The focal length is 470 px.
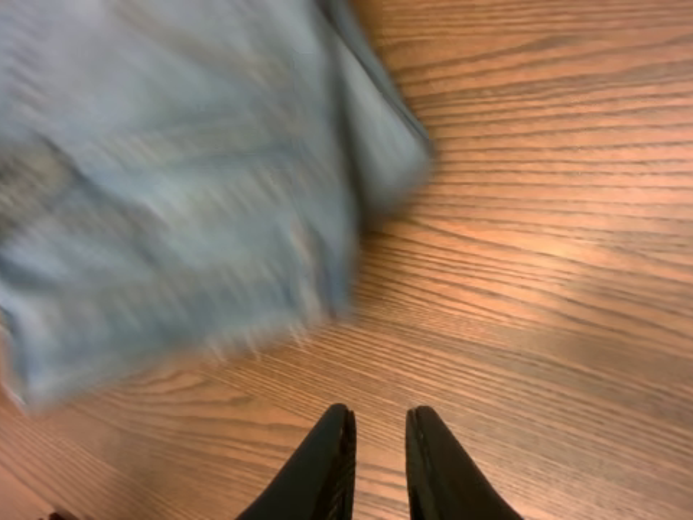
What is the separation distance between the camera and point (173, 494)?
0.435 m

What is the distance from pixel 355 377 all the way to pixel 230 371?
0.120m

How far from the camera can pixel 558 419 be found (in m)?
0.270

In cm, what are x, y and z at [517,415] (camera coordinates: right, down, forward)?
(10.6, 9.6, 28.1)

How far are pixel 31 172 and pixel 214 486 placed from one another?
0.290 m

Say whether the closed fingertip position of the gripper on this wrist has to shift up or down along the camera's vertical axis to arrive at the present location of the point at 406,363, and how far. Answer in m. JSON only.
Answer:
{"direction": "down", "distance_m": 0.036}

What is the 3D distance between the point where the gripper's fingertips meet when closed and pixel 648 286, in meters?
0.221

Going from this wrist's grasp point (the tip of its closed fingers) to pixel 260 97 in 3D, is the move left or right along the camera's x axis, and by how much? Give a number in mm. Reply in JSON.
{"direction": "left", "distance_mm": 59}

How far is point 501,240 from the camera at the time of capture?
0.286 m

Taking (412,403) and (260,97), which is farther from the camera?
(412,403)

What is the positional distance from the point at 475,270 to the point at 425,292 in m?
0.037

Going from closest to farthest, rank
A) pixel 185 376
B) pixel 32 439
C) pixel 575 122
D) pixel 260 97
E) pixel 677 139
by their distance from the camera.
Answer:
pixel 677 139, pixel 575 122, pixel 260 97, pixel 185 376, pixel 32 439

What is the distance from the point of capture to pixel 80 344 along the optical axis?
0.235m

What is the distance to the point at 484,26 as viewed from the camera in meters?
0.290

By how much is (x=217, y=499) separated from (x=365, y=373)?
0.622 ft

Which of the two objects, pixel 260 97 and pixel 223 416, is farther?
pixel 223 416

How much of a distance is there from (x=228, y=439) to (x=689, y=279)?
354 millimetres

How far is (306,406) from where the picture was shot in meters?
0.360

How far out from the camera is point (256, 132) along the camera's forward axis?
29.0cm

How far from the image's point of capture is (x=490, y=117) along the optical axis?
289 mm

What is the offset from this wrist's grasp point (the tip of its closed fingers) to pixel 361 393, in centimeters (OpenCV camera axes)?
(0.5, 6.1, 24.2)

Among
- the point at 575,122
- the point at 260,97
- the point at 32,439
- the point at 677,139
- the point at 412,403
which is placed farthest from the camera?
the point at 32,439

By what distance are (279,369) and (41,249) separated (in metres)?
0.184

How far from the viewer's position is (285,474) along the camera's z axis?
6.5 cm

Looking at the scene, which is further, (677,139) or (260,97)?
(260,97)

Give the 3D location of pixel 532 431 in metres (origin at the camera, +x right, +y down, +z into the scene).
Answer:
(0.113, 0.104, 0.277)

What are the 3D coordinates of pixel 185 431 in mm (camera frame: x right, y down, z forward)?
(-142, 152, 426)
